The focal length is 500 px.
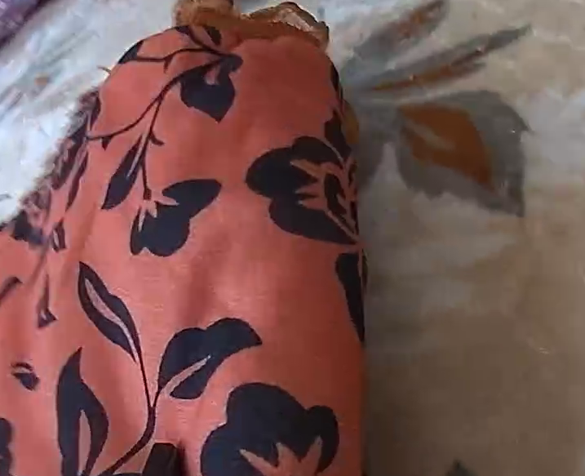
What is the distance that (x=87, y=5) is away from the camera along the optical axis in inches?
19.00

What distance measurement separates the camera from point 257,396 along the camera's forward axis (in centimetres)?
9.8

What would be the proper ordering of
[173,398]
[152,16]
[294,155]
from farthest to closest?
[152,16]
[294,155]
[173,398]

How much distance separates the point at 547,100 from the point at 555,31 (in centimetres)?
4.7

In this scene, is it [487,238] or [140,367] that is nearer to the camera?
[140,367]

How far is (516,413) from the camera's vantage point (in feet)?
0.409

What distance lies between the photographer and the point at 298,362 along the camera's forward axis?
0.334 feet

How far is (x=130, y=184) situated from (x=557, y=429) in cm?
14.1

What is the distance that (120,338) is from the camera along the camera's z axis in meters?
0.127

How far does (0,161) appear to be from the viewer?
1.239 ft

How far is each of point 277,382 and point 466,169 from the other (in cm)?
11.7

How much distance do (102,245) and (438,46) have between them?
17.3 cm

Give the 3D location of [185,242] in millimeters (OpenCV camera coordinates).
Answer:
(-27, 1, 125)

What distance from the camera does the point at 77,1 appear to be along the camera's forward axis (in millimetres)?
490

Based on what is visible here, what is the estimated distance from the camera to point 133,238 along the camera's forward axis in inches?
5.34

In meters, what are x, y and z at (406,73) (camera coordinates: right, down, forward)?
(0.052, -0.077, 0.218)

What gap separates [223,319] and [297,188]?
0.038m

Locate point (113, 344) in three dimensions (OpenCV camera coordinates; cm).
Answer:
(-4.9, 2.8, 12.8)

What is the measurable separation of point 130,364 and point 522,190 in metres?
0.139

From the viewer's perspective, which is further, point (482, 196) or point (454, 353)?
point (482, 196)

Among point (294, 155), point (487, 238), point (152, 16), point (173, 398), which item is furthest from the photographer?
point (152, 16)

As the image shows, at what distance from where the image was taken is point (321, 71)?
160 millimetres

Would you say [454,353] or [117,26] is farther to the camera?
[117,26]
